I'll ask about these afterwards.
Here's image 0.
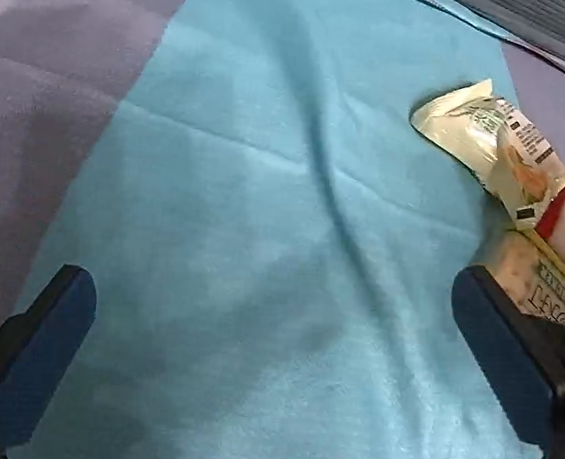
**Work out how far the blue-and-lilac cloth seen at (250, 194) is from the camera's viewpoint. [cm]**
17.4 cm

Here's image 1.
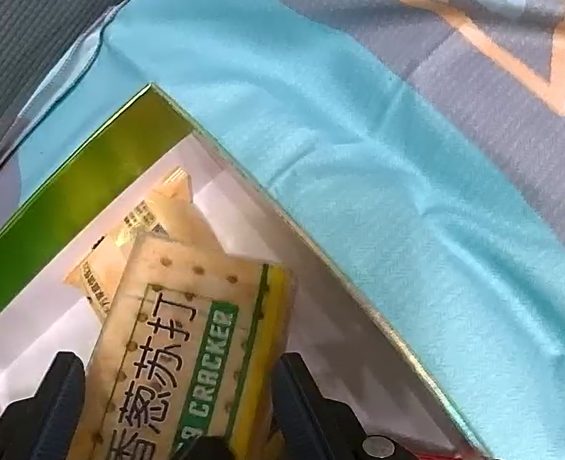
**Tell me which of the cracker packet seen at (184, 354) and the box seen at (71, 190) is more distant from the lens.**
the box

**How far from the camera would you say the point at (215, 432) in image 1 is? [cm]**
10.9 cm

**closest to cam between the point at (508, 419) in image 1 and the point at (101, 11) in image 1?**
the point at (508, 419) in image 1

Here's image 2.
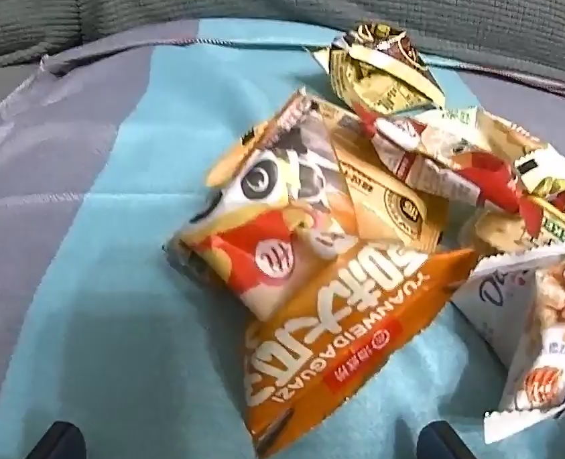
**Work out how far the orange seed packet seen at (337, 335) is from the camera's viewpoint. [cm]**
9.3 cm

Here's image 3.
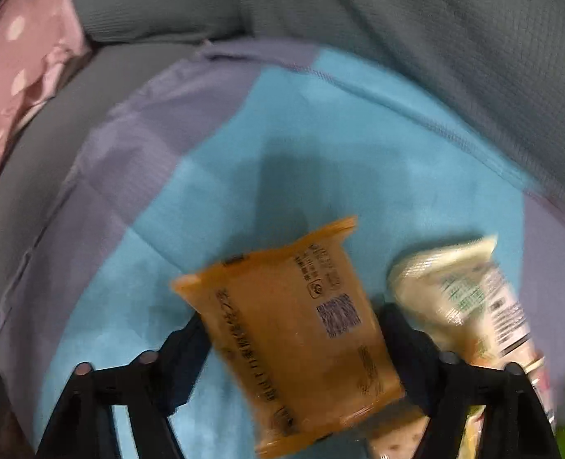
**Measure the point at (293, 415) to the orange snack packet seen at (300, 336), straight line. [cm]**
2.9 cm

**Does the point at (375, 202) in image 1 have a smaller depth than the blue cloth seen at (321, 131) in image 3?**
no

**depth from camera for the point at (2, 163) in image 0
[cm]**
14.6 cm

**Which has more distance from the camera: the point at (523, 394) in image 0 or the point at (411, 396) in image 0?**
the point at (411, 396) in image 0

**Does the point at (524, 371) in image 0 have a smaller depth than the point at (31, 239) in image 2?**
yes

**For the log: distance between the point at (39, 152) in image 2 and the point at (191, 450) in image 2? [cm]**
18.9 cm

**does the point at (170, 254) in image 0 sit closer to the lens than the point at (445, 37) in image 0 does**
yes

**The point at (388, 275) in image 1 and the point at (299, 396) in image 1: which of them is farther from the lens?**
the point at (388, 275) in image 1

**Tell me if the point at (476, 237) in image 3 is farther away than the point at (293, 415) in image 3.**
yes

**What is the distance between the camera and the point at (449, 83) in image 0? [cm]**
24.9 cm

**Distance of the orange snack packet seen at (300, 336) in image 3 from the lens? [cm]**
7.8 cm

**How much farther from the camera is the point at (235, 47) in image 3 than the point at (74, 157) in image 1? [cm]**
4.9 cm

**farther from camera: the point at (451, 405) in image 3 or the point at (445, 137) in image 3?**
the point at (445, 137) in image 3

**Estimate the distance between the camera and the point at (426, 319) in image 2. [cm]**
9.5 cm

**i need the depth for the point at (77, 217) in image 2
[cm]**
16.6 cm

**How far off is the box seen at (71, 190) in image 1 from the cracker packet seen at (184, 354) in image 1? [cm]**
10.0 cm

